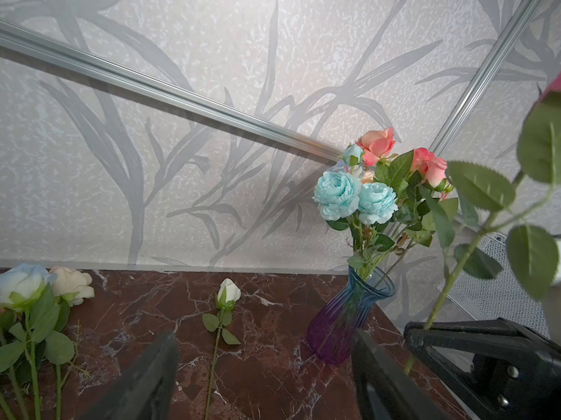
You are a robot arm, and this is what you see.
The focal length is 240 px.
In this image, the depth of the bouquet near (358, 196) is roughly 362 mm.
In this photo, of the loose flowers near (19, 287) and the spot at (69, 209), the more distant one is the spot at (69, 209).
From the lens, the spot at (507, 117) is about 689 mm away.
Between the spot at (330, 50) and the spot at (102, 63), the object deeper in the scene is the spot at (330, 50).
